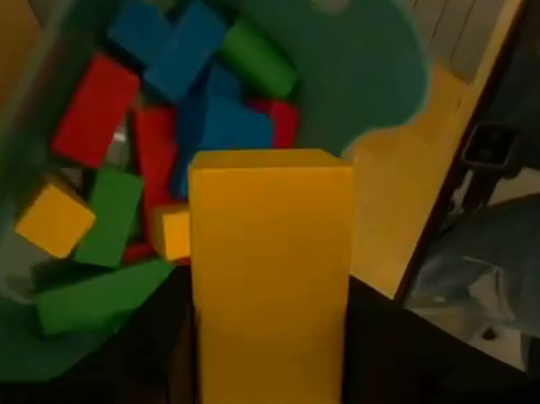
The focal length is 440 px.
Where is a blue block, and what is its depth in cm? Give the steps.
Position in the image: (185, 56)
Endpoints: (159, 91), (212, 13)
Size in pixels = √((212 − 159)² + (91 − 13)²) = 94 px
Physical size ≈ 5.7 cm
Depth = focal length × physical size / size in pixels = 440 × 5.7 / 94 = 26.7 cm
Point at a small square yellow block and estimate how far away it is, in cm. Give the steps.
Position in the image: (170, 228)
Endpoints: (169, 205), (171, 261)
Size in pixels = √((171 − 169)² + (261 − 205)²) = 56 px
Physical size ≈ 3.3 cm
Depth = focal length × physical size / size in pixels = 440 × 3.3 / 56 = 25.9 cm
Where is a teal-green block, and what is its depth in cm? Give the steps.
Position in the image: (116, 194)
Endpoints: (96, 265), (122, 172)
Size in pixels = √((122 − 96)² + (265 − 172)²) = 97 px
Physical size ≈ 5.3 cm
Depth = focal length × physical size / size in pixels = 440 × 5.3 / 97 = 24.0 cm
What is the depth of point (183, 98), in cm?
27.0
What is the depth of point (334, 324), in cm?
8.3
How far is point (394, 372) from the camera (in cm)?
6.4
